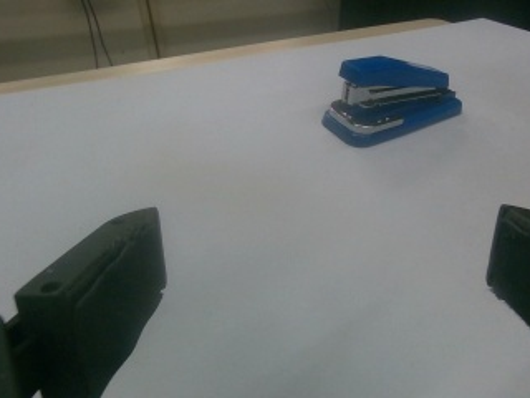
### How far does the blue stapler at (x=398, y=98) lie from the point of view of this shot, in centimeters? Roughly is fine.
The depth is 31 cm.

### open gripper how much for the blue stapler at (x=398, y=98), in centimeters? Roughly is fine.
About 7 cm, judging by the image.

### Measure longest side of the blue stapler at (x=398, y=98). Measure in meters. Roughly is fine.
close to 0.12 m

